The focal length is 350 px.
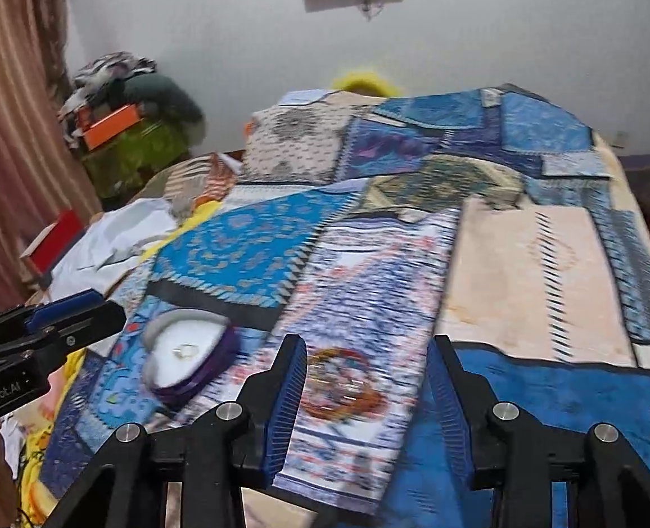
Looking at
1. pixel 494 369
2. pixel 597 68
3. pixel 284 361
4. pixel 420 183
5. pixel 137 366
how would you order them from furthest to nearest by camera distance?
pixel 597 68 → pixel 420 183 → pixel 137 366 → pixel 494 369 → pixel 284 361

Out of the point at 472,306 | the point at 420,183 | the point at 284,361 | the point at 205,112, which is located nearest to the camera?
the point at 284,361

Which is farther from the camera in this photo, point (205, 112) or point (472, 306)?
point (205, 112)

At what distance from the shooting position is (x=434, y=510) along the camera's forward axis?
129 mm

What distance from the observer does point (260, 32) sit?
1.32m

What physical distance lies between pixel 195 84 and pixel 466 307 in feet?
5.99

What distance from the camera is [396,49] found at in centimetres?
124.5

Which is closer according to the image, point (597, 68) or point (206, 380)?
point (206, 380)

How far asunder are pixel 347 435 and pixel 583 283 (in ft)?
0.82

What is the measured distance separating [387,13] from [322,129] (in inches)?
35.89

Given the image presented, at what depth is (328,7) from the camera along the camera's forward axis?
1181 millimetres

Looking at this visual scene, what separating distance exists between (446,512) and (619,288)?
0.26 metres

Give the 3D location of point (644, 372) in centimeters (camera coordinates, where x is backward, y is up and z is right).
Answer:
(-16.6, -8.4, 23.5)

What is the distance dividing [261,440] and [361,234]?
342mm

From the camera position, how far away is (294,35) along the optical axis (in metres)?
1.30

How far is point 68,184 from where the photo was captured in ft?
4.80

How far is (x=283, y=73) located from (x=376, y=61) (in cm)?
44.3

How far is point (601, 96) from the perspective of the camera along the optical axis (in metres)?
1.04

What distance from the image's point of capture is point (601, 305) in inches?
9.09

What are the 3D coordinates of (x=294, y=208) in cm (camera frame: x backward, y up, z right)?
(-51.4, 8.3, -4.6)

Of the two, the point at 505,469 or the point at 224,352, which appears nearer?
the point at 505,469

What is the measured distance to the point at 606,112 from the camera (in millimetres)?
1079

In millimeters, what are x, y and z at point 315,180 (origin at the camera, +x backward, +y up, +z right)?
(-648, 159, -19)
